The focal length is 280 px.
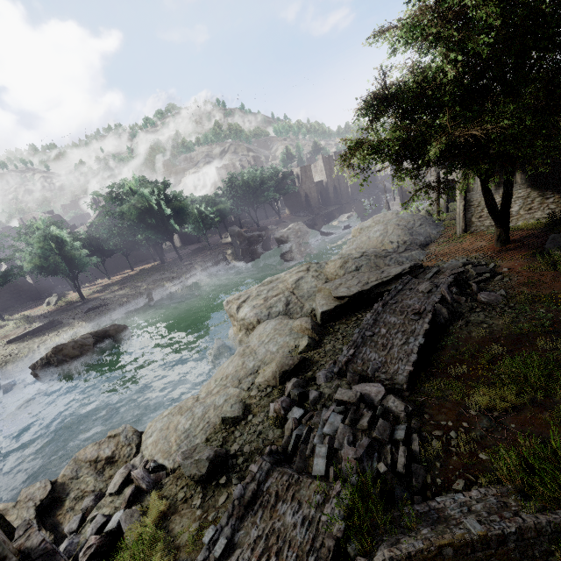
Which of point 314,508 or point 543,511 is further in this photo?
point 314,508

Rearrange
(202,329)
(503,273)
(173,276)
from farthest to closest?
(173,276) → (202,329) → (503,273)

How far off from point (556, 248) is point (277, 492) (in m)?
14.3

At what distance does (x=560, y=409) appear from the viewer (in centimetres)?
495

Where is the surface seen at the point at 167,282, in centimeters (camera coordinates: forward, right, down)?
(3375, -1355, 26)

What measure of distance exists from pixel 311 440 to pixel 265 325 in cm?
774

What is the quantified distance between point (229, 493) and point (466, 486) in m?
4.46

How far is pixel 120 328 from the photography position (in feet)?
70.0

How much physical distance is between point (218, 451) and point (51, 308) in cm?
3306

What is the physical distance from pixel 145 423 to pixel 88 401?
17.0ft

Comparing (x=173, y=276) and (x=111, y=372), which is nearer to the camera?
(x=111, y=372)

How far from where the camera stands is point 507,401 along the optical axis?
5504 mm

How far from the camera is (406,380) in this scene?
704 centimetres

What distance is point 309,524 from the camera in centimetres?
443

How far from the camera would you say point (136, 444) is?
9.02 m

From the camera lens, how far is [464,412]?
19.0 feet

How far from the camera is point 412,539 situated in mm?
3809

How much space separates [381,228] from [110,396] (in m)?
21.3

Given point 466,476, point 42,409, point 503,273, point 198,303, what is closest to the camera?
point 466,476

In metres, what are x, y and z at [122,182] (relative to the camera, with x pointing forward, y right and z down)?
(38.59, -21.77, -13.45)

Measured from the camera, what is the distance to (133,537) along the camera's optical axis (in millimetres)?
5699

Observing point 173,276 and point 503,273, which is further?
point 173,276

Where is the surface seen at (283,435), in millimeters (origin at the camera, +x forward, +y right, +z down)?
(6914, 76, 3814)
